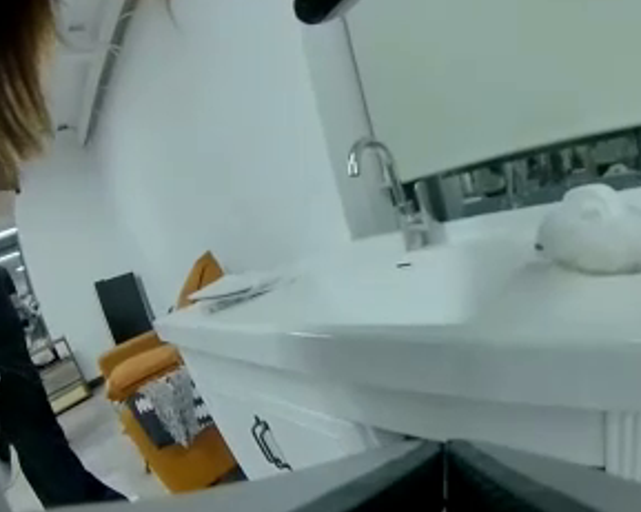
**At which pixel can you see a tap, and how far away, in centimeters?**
<413, 231>, 71.8 cm

